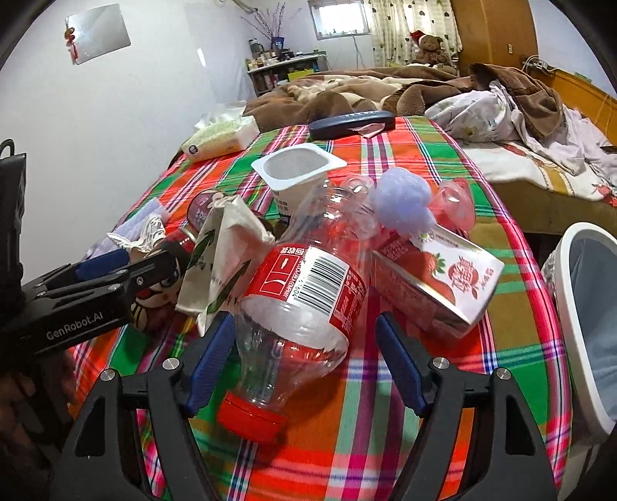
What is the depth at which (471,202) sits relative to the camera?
0.470ft

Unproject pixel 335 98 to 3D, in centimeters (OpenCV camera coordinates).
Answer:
(8.3, -39.7, 50.3)

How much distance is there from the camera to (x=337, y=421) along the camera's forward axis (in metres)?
0.102

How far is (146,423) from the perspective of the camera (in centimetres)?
11.0

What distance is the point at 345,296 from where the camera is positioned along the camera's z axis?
104 mm

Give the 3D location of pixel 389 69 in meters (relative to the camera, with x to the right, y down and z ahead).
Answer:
(0.548, -1.170, 1.072)

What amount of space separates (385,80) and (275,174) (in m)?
1.033

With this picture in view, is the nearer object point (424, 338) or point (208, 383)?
point (208, 383)

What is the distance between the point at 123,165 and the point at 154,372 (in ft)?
4.246

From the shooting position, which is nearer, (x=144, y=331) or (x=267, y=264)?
(x=267, y=264)

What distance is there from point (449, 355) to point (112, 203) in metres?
1.306

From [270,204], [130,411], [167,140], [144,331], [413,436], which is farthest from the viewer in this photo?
[167,140]

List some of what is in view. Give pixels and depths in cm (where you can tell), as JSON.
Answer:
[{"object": "white bin", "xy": [582, 308]}, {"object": "strawberry carton", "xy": [435, 281], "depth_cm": 10.8}, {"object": "clear plastic bottle", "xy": [297, 315]}]

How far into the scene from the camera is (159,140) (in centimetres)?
108.2

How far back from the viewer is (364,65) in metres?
1.813

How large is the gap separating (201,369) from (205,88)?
1927 millimetres

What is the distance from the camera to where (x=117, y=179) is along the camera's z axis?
2.859 feet

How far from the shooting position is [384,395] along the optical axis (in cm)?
10.6
